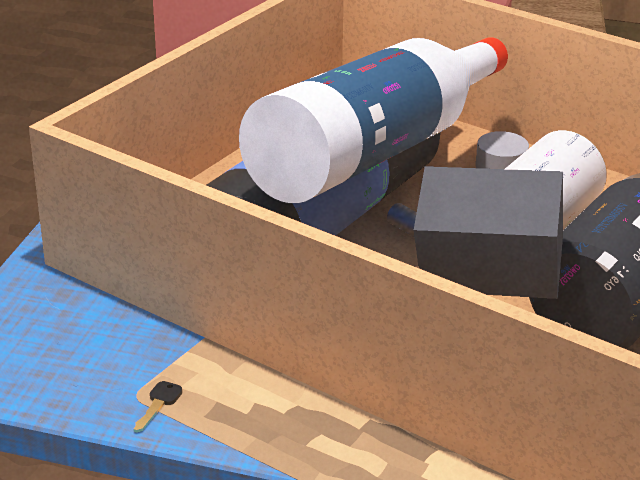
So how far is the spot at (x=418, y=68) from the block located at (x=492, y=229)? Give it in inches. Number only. 7.4
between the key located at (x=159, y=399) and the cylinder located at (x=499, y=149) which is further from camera cylinder
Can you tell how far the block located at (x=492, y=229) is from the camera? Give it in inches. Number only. 33.9
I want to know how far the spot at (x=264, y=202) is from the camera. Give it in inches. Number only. 38.2
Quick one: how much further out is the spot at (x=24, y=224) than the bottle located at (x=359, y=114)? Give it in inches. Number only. 74.7
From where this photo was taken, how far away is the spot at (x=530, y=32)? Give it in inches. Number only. 45.7
